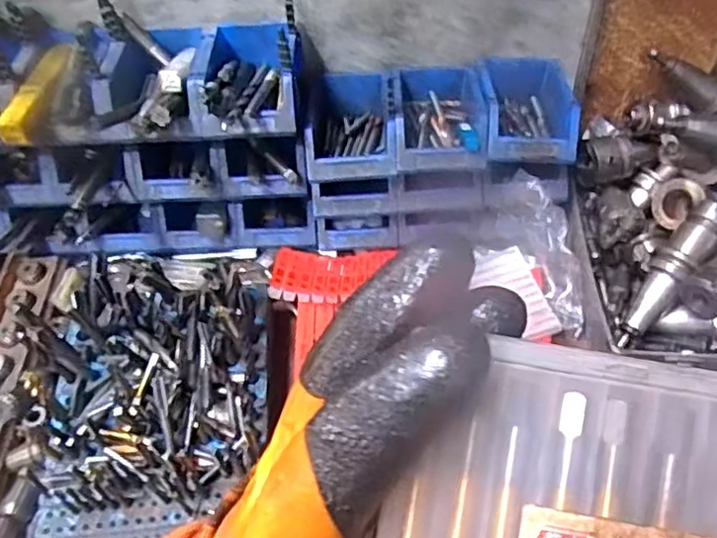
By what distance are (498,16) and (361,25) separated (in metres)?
0.168

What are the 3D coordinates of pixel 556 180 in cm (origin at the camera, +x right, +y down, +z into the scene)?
(24.6, -11.0, 77.6)

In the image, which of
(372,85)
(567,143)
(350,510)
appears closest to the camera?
(350,510)

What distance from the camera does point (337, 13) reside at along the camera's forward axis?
2.538 feet

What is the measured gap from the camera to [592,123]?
32.97 inches

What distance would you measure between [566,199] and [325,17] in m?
0.373

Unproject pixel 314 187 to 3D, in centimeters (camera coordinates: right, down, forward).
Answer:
(-5.4, -10.1, 78.7)

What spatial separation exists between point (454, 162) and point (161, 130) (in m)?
0.334

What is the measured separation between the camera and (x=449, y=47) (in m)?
0.799

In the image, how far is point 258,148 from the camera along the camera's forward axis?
83.5cm

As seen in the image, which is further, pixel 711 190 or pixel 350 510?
pixel 711 190

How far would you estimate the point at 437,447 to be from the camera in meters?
0.166

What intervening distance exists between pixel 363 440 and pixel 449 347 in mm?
29

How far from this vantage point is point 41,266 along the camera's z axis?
83.4 cm

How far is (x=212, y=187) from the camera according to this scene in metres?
0.791

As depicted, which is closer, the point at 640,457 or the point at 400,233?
the point at 640,457

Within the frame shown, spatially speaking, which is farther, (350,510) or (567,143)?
(567,143)

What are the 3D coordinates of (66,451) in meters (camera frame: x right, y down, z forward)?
(-0.307, 0.192, 0.678)

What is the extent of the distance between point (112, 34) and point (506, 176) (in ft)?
1.627

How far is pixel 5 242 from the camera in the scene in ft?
2.792

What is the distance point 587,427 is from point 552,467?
0.014 m

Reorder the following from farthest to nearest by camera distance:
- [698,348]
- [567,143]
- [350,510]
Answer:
[567,143] > [698,348] > [350,510]

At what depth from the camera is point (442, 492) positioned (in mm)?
164
